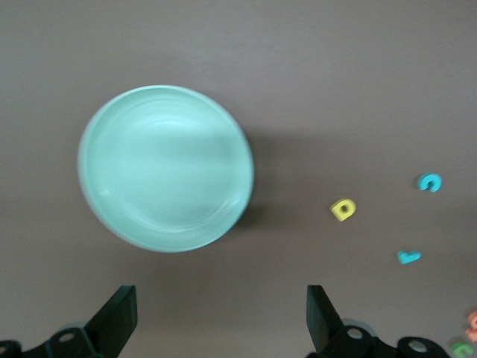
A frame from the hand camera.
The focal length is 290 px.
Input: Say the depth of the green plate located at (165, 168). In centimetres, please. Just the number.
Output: 35
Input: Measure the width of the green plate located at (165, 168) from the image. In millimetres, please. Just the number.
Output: 201
